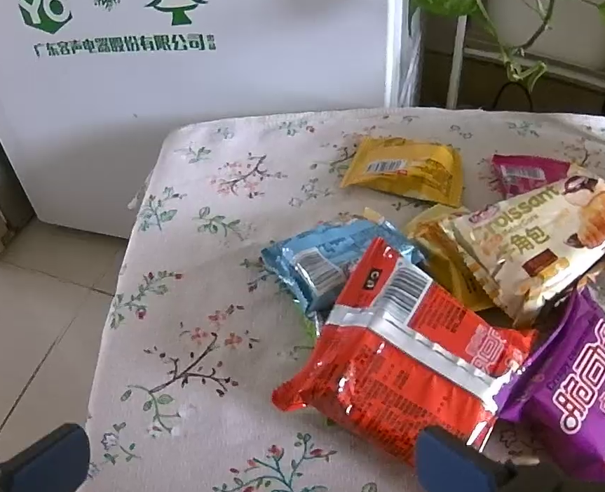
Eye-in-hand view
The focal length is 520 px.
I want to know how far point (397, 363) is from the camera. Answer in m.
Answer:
0.215 meters
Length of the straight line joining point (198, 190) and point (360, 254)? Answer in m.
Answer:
0.148 meters
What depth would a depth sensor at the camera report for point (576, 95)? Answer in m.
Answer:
0.707 meters
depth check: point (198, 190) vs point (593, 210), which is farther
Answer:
point (198, 190)
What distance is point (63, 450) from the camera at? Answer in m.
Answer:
0.108 meters
